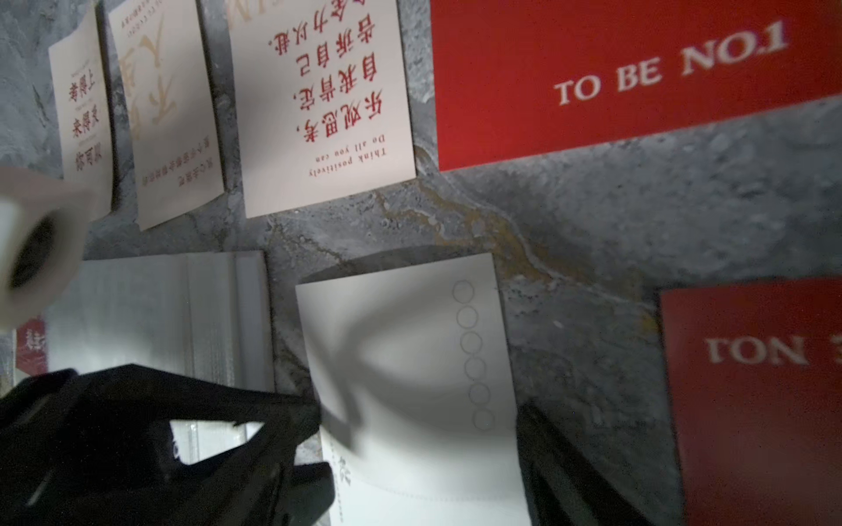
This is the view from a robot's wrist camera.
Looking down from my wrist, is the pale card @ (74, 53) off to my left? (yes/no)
Yes.
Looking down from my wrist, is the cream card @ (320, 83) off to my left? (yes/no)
Yes.
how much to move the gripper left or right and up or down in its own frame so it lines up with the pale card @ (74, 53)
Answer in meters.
0.25 m left, 0.12 m up.
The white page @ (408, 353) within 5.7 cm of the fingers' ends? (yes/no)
Yes.
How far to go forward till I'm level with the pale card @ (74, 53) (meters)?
0.19 m.
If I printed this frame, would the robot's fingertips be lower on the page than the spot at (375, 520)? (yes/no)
No.
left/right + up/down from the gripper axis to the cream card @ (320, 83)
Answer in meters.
0.04 m left, 0.09 m up.
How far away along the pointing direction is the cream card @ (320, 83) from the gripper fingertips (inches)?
3 in.
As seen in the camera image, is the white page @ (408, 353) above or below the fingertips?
Above.
